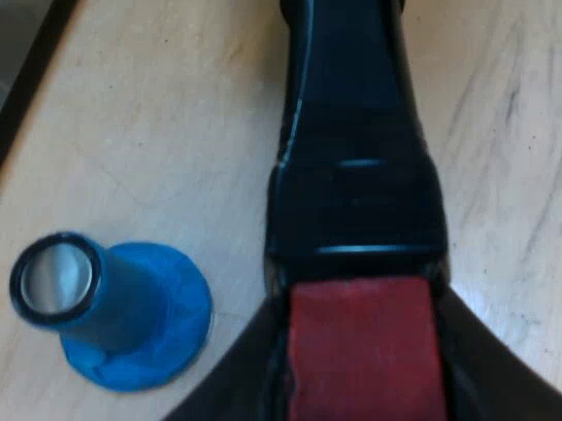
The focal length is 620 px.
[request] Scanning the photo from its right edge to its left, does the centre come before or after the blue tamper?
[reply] before
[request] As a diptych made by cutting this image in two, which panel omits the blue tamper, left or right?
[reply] right
